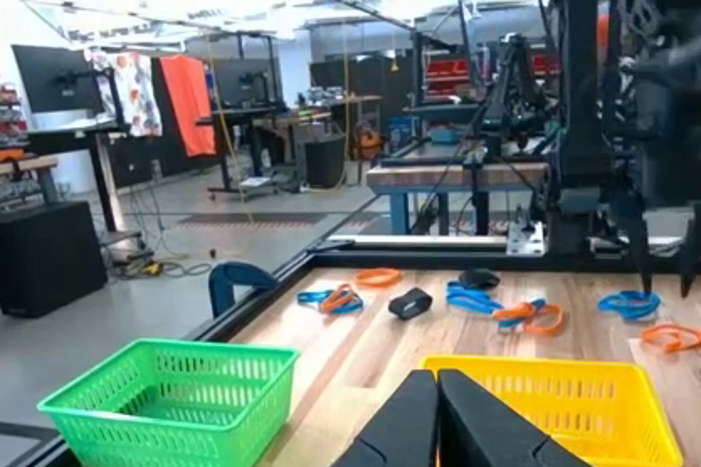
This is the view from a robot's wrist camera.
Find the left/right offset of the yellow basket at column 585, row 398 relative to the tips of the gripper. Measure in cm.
right 12.5 centimetres
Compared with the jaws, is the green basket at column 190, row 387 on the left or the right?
left
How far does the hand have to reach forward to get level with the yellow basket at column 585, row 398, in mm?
236 millimetres
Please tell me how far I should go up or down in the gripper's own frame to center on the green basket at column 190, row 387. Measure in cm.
down 17.0 centimetres
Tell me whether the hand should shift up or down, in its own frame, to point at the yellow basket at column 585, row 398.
down
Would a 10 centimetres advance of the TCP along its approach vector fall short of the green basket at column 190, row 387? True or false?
true
